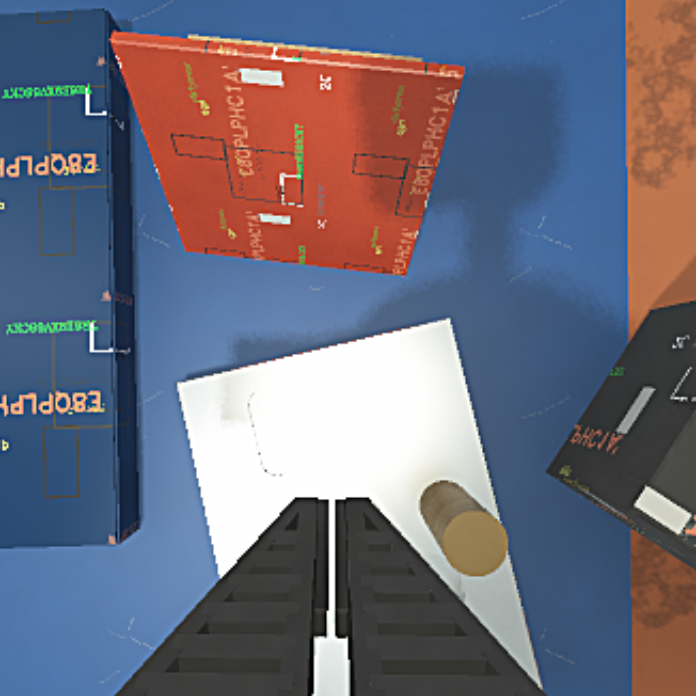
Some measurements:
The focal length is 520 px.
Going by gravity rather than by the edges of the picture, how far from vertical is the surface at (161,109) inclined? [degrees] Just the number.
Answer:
23
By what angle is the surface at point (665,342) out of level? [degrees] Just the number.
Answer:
90
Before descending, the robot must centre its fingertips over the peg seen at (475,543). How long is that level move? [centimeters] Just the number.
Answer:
4.6
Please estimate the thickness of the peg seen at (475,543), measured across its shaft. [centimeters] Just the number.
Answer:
1.9
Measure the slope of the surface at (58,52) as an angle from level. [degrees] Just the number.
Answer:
0
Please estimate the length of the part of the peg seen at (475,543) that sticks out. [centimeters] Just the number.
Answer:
4.3
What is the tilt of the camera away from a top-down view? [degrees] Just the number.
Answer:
3
